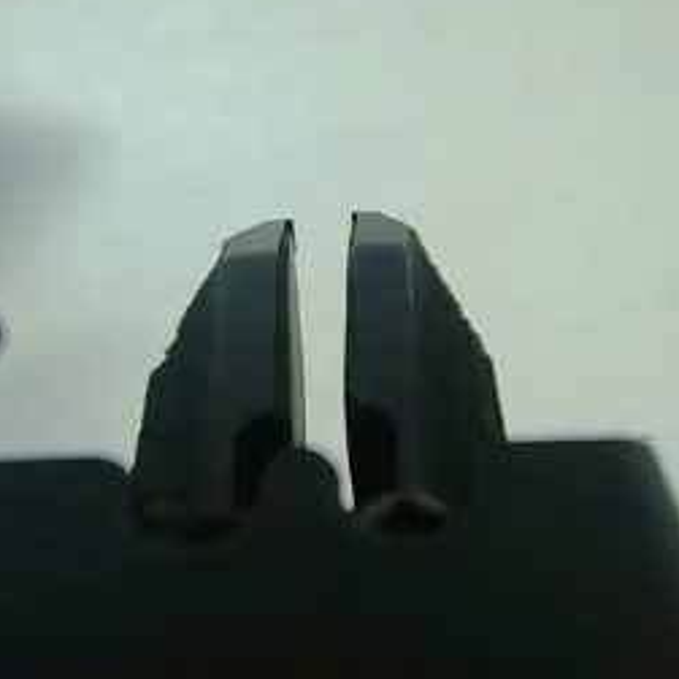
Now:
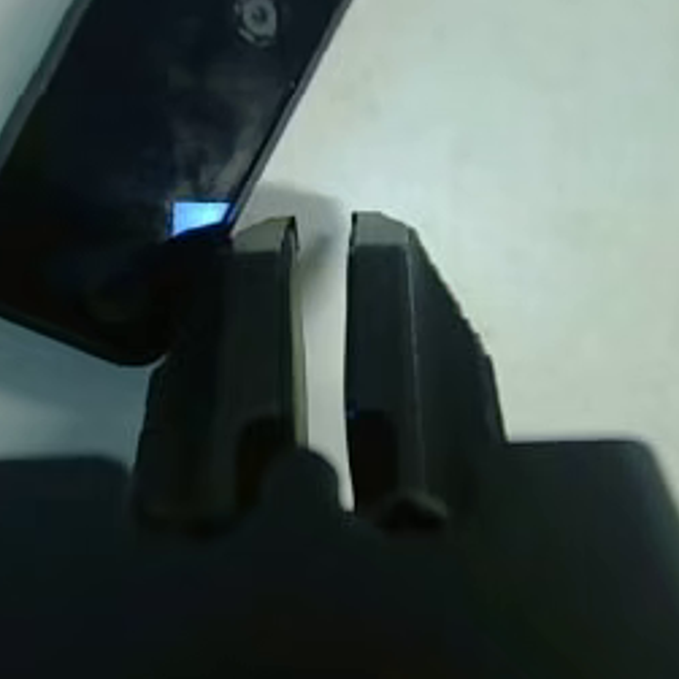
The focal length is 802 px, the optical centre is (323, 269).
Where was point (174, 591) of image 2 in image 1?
on the gripper
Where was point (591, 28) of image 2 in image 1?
out of view
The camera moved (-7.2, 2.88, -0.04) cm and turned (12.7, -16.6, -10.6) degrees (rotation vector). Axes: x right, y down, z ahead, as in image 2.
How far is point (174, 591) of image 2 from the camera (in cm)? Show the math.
Same point in image 1: it moves with the camera, so can't triangulate
Estimated depth: about 5.3 cm
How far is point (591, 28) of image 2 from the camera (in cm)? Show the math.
Same point in image 1: out of view, so can't triangulate
Estimated depth: about 13.0 cm
